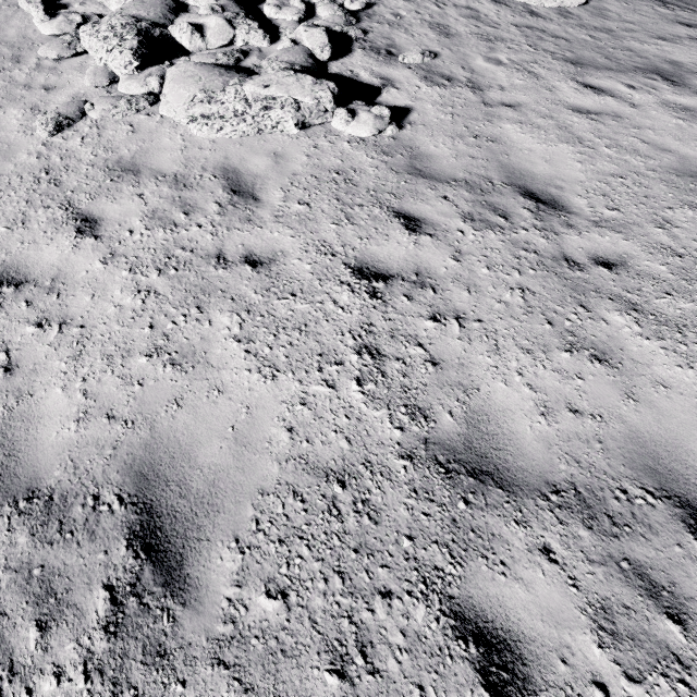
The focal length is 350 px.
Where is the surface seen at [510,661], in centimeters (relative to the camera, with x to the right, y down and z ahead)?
(100, 193, 215)

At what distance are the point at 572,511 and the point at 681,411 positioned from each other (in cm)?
150

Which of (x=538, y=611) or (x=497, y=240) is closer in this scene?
(x=538, y=611)

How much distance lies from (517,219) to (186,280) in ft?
13.8

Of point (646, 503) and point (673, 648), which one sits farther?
point (646, 503)

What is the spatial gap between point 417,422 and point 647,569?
6.01 ft

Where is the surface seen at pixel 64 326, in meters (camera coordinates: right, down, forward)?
(-2.95, -0.23, 3.63)

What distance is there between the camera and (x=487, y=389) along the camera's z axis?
10.6 ft

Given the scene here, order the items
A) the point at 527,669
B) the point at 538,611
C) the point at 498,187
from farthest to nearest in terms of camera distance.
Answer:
the point at 498,187 → the point at 538,611 → the point at 527,669

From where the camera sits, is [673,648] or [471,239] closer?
[673,648]

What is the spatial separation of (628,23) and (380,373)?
12.6m

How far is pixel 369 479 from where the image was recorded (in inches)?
110

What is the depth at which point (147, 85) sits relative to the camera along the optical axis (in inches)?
237

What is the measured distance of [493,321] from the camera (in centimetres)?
360

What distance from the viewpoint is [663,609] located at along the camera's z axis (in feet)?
7.52

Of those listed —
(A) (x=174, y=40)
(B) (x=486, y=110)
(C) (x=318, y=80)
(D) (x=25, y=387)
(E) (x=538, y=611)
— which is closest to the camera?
(E) (x=538, y=611)

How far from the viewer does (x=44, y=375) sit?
334cm

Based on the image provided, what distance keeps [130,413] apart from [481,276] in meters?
3.84

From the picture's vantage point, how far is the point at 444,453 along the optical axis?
9.55 feet

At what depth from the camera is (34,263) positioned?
13.4 feet

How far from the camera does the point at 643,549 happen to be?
2492 mm

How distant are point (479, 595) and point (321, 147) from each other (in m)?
5.79

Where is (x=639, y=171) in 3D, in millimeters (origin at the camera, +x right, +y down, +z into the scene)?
(4327, -2628, 5176)
